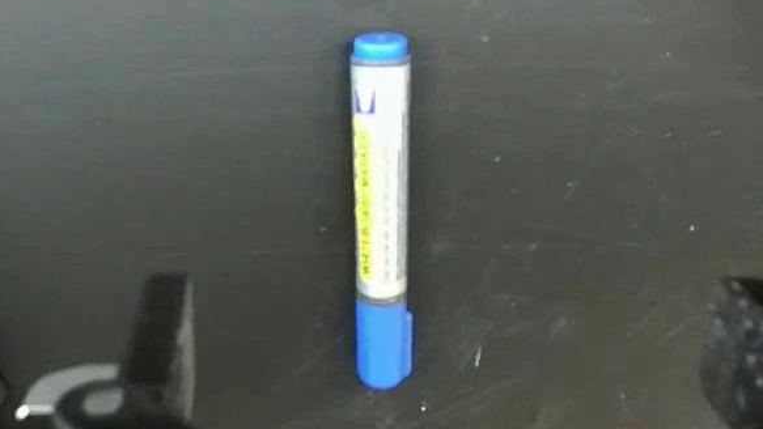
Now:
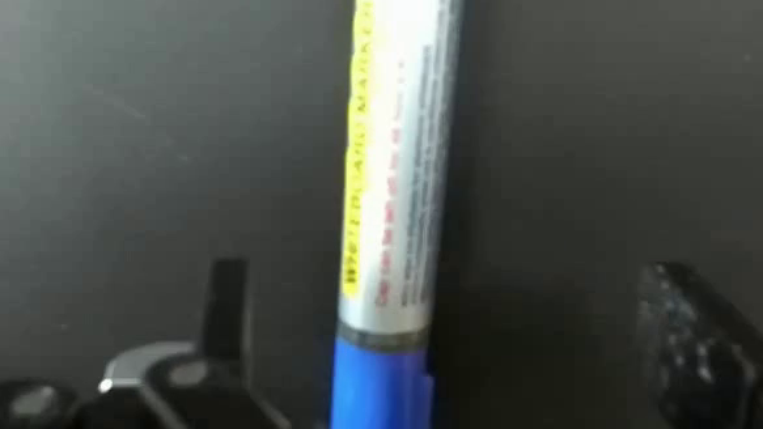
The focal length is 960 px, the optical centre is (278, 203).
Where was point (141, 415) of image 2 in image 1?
on the gripper
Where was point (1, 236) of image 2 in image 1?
out of view
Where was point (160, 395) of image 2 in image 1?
on the gripper
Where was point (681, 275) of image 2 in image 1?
on the gripper
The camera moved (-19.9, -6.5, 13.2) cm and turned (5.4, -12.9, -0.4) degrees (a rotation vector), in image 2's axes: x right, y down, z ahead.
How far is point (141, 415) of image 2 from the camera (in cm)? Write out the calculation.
In image 1: it moves with the camera, so can't triangulate
Depth ≈ 11.9 cm
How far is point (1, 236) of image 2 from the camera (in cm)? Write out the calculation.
In image 1: out of view, so can't triangulate
Depth ≈ 20.3 cm
